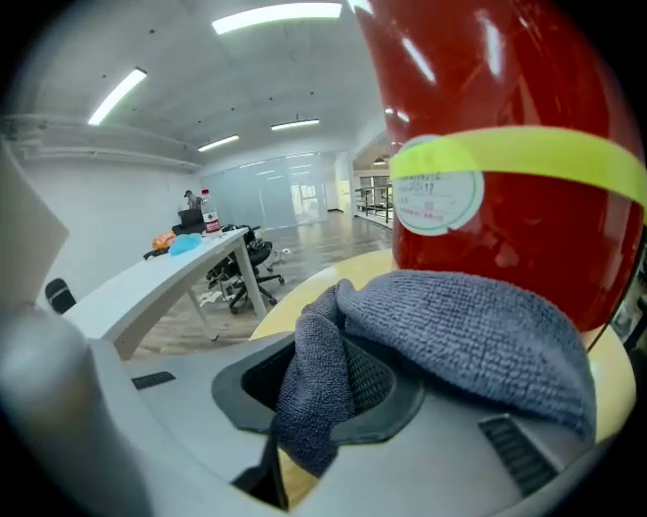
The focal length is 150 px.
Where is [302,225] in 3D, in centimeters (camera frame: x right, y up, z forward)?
(-61.0, 102.8, 499.1)

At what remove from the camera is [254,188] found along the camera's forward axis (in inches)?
185.40

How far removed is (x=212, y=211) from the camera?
586 millimetres

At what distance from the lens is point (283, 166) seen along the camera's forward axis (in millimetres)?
4597

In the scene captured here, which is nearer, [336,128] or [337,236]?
[337,236]

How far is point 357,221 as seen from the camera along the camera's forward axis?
4.474 m

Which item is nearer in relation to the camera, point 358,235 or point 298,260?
point 298,260

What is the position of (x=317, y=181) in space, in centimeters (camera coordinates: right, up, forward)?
(-10.8, 256.8, 488.4)

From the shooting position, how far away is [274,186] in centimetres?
478.5

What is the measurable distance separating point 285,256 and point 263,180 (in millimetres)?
3629

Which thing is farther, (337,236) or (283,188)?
(283,188)

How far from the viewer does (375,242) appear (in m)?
2.567

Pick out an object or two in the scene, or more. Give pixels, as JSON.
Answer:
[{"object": "cloth", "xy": [456, 339]}, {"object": "red cylinder", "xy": [505, 171]}]

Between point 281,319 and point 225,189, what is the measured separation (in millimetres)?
5939

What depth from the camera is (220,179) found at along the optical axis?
441.8 cm

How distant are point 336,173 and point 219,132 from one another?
4149mm

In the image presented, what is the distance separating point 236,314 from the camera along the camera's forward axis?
1.291 m

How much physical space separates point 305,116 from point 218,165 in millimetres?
3331
